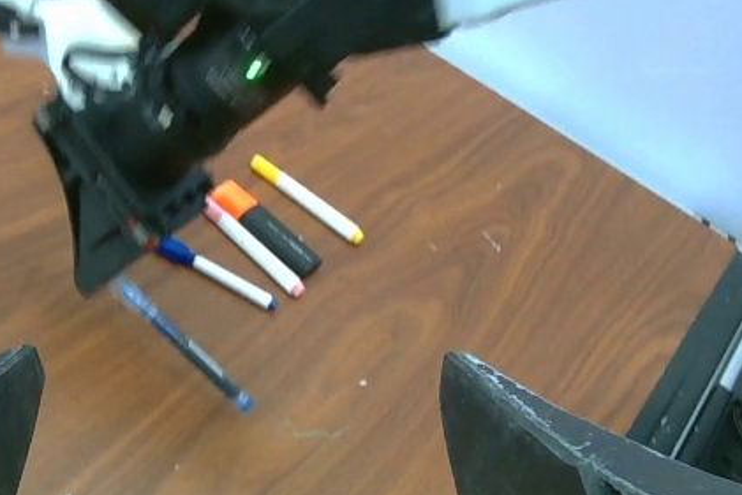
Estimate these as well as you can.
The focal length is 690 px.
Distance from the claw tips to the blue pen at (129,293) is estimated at 36.3 centimetres.
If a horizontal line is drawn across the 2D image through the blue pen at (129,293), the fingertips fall below it.
